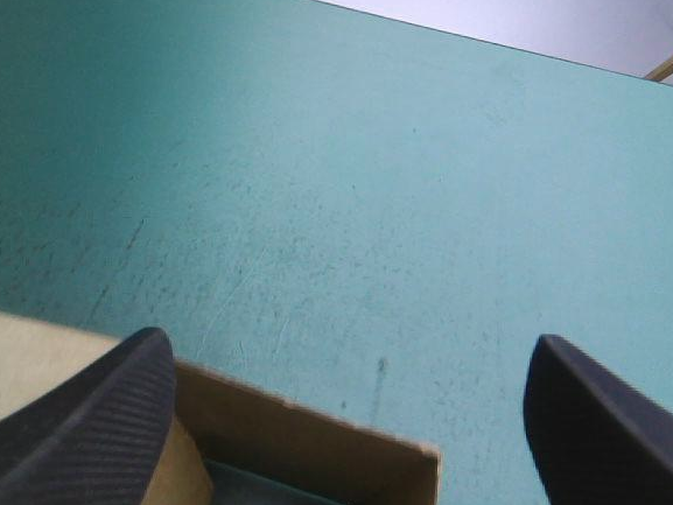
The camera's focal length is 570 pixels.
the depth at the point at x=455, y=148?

508 mm

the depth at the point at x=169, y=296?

399 mm

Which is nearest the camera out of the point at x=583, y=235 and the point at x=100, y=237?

the point at x=100, y=237

